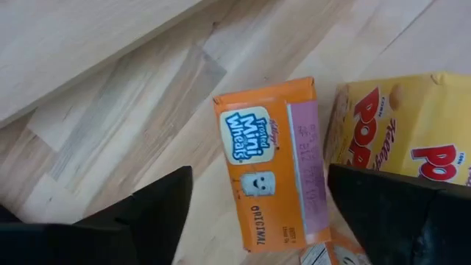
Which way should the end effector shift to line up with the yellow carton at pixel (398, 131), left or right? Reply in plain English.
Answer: Relative to the gripper, the yellow carton at pixel (398, 131) is on the right.
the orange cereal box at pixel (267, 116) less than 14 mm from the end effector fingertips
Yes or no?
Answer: no
